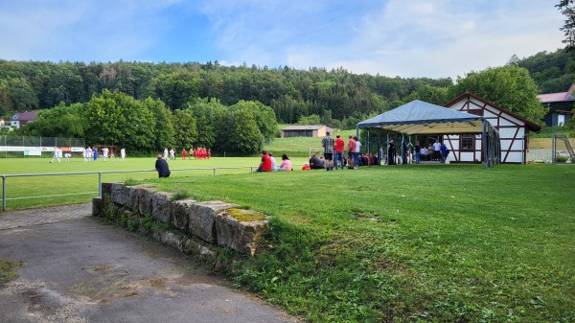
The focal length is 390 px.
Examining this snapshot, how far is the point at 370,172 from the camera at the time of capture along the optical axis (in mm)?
15297

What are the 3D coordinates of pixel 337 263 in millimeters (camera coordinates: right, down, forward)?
(536, 1083, 4195)

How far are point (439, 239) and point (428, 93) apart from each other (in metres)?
65.0

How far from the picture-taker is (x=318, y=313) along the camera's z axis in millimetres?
3604

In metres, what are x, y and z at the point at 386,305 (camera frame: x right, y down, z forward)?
(0.86, 1.25, 3.42)

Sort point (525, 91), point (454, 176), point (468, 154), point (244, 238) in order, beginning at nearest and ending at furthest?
point (244, 238), point (454, 176), point (468, 154), point (525, 91)

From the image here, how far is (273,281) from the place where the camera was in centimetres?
432

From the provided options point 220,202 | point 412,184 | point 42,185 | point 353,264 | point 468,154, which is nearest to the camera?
point 353,264

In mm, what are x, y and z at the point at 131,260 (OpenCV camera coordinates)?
(-2261, 1433, 5715)

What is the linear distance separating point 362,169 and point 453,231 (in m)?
13.5

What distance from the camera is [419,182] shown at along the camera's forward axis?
10.5m

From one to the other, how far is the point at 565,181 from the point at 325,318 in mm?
10806

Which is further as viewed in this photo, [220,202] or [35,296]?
[220,202]

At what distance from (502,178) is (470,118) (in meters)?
6.67

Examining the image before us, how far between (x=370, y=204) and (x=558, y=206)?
122 inches

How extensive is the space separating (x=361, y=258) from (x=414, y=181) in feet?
23.6

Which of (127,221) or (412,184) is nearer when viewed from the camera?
(127,221)

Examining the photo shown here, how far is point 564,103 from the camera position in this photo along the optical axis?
68375mm

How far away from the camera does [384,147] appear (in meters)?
51.1

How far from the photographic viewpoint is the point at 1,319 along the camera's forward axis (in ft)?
11.9

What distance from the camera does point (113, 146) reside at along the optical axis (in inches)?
2682

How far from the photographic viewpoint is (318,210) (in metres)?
5.86
